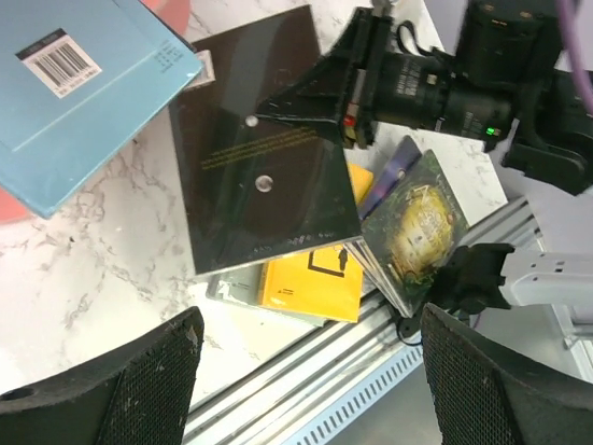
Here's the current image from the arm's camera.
The pale blue book seen at <68, 75> lies to the gripper's left.
With respect to the fingers, the dark book seen at <267, 189> is located on the left.
